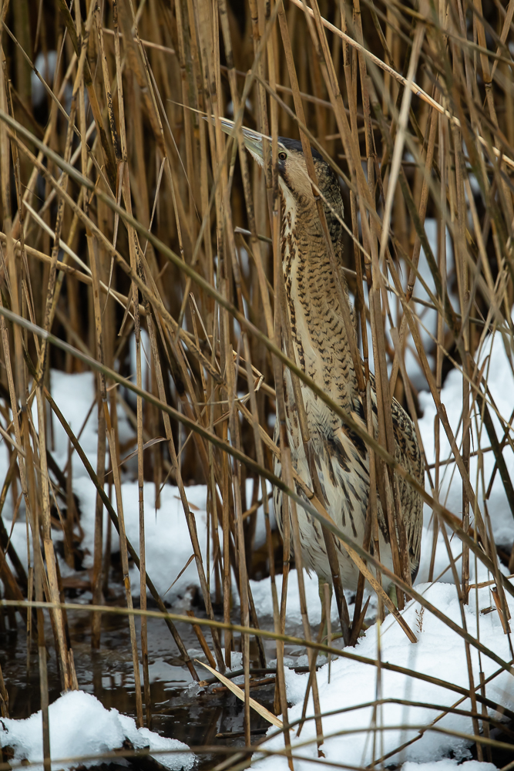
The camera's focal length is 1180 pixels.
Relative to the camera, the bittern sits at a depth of 1112 mm.
